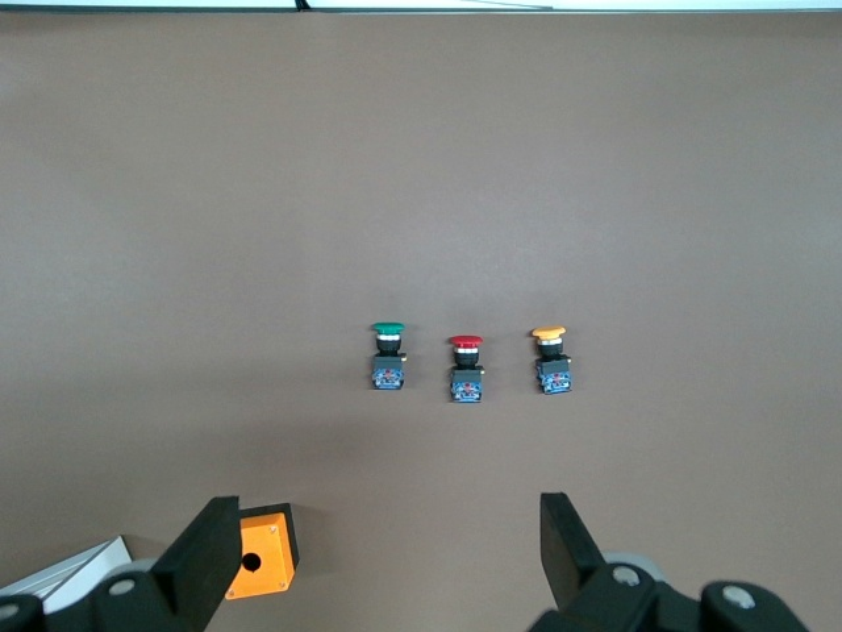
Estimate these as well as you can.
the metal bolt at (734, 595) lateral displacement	right: 0.068 m
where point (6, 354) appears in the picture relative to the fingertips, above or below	above
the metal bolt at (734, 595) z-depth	0.095 m
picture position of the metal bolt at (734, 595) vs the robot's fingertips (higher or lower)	lower
